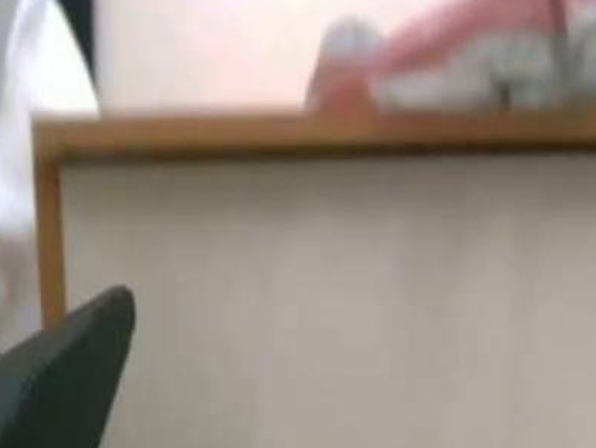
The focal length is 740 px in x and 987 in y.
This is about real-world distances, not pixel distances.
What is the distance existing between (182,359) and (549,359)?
0.597ft

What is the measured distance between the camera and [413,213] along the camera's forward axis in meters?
0.35

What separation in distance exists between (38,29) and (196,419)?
316mm

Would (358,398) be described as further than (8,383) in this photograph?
Yes

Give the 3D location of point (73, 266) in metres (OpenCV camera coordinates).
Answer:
(-0.111, 0.017, 0.381)

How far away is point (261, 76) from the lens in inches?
27.34

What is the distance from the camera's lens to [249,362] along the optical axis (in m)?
0.37

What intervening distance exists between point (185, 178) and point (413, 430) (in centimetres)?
14.5

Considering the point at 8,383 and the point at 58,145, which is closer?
the point at 8,383

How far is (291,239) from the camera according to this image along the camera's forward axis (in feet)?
1.19

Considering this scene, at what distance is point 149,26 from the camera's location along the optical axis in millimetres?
707

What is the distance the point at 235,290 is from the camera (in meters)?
0.37

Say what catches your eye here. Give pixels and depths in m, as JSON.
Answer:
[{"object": "tabletop", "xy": [431, 126], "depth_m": 0.337}]

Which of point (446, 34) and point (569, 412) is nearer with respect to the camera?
point (446, 34)

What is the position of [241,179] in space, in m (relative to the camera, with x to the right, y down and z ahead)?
(-0.026, -0.015, 0.364)

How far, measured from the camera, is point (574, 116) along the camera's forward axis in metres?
0.33

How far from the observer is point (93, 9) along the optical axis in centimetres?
70.7

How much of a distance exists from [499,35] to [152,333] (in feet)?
0.66
